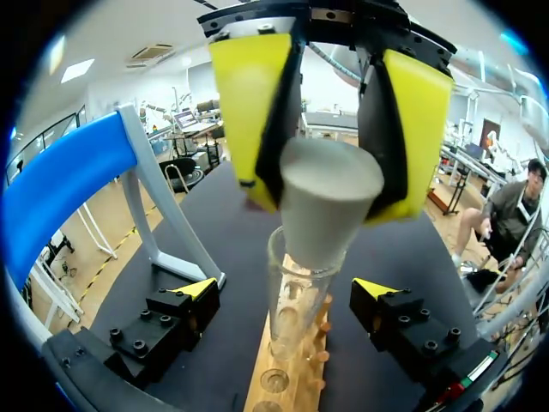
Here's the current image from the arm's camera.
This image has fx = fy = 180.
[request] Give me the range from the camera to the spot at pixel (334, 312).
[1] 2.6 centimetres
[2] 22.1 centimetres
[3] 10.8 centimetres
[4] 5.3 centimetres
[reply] 2
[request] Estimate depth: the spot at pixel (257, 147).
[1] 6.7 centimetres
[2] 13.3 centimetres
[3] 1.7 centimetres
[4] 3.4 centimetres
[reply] 1
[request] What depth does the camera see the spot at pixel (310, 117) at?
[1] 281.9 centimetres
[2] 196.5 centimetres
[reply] 2
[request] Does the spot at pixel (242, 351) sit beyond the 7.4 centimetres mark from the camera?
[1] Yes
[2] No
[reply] 1
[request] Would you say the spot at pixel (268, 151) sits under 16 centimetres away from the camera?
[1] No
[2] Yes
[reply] 2
